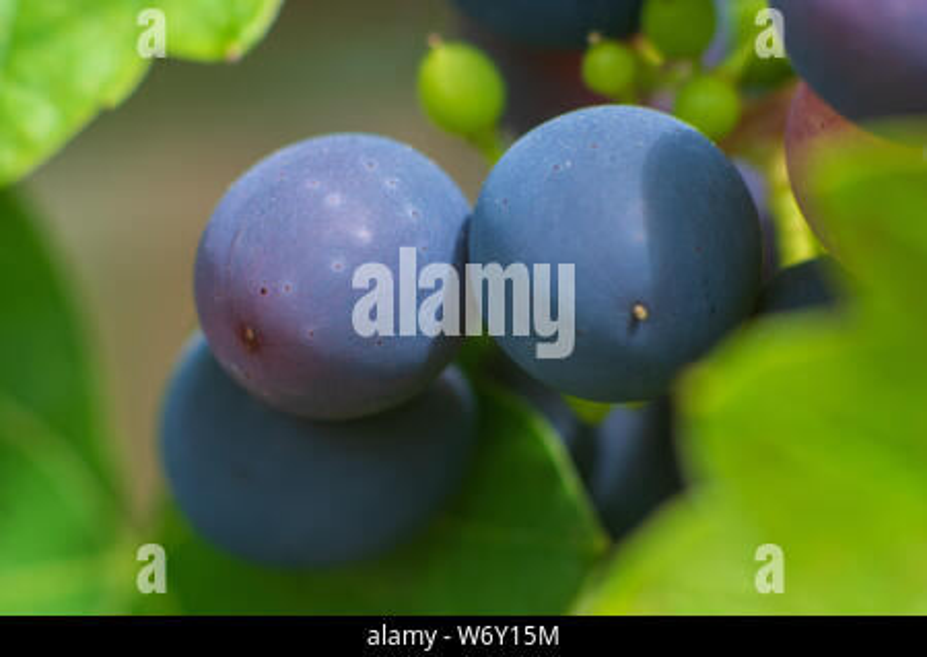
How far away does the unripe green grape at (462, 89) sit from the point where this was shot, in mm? Around 107 millimetres
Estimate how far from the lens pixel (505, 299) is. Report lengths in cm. Around 9.6 centimetres
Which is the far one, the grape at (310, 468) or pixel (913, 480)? The grape at (310, 468)
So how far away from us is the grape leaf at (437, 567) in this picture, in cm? Around 11.8 centimetres
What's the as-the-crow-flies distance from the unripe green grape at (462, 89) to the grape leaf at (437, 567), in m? Around 0.029 metres
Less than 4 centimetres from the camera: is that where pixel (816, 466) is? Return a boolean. False
